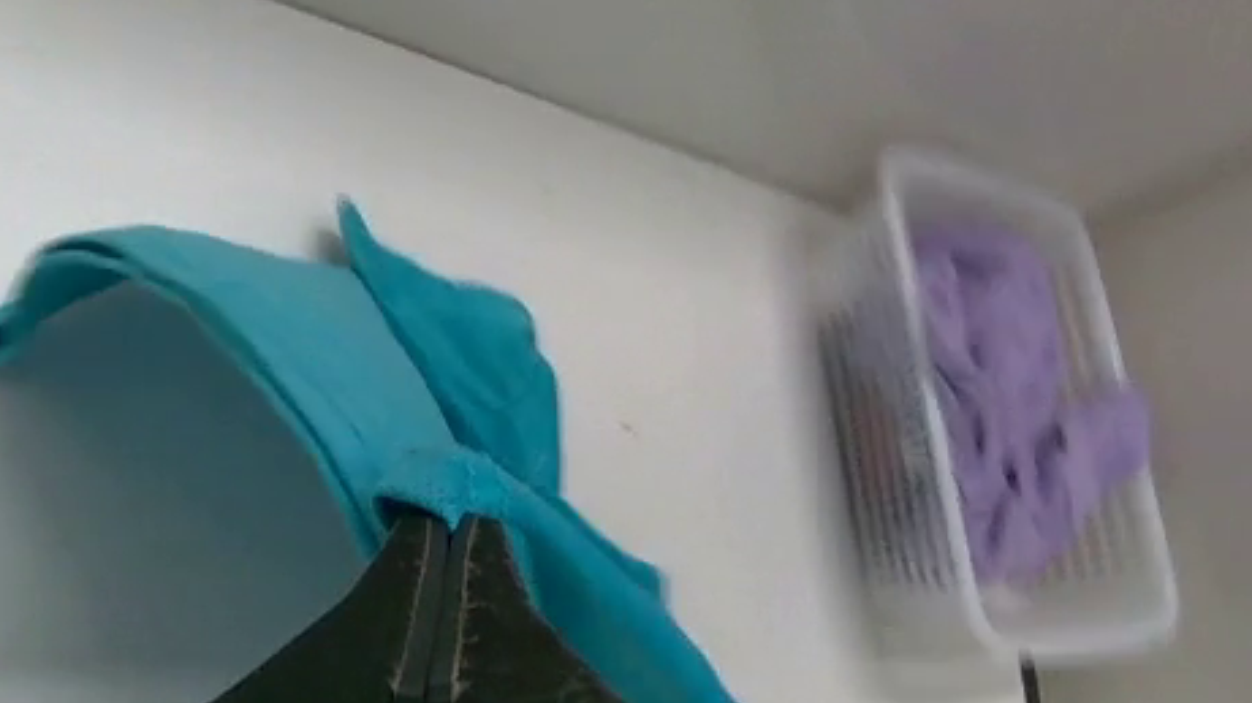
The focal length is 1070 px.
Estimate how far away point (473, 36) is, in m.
0.643
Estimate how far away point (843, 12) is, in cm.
63.7
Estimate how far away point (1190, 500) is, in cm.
79.1
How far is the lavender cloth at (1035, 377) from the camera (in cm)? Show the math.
Physical span: about 23.7 cm
Edges: (1004, 229), (1072, 545)
Span in the image = sqrt((1072 - 1004)^2 + (545 - 229)^2) = 323 px
Depth = focal length * physical span / span in the image = 1070 * 23.7 / 323 = 78.5 cm
